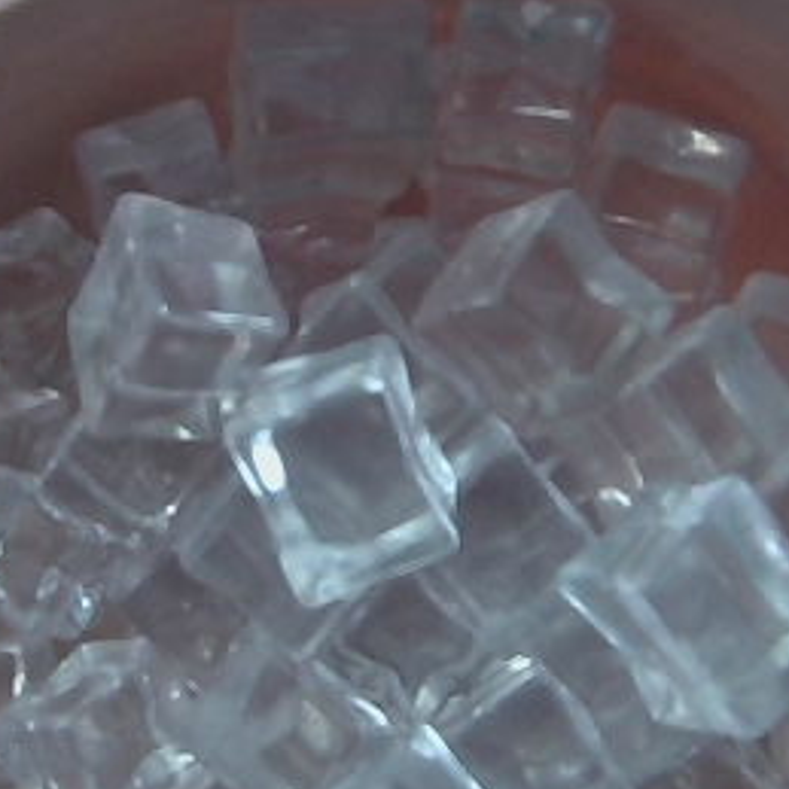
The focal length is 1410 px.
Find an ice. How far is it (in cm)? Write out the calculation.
Pixel: (351, 479)
Endpoints: (294, 357), (391, 574)
Size in pixels = √((391 - 294)² + (574 - 357)²) = 238 px
True size ≈ 2.9 cm
Depth = focal length · true size / size in pixels = 1410 · 2.9 / 238 = 17.2 cm
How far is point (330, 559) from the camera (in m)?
0.170
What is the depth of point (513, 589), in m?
0.190
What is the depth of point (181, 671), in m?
0.205
